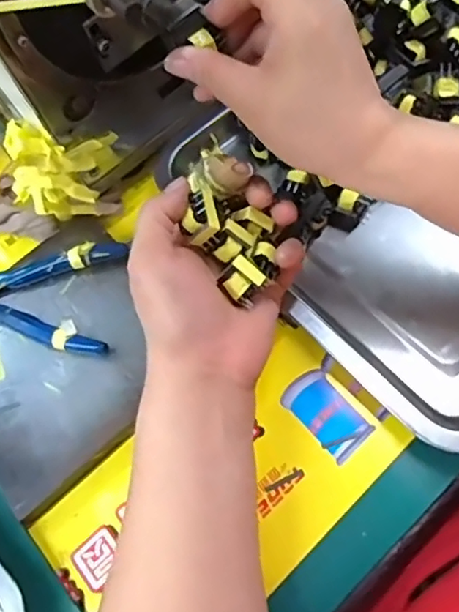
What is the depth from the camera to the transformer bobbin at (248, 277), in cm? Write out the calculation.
Edges: (273, 263), (233, 304)
True size parallel to the image plane: about 3.1 cm
Apparent size = sqrt((273 - 233)^2 + (304 - 263)^2) = 57 px
Focal length: about 580 px
Depth = focal length * true size / apparent size = 580 * 3.1 / 57 = 31.5 cm
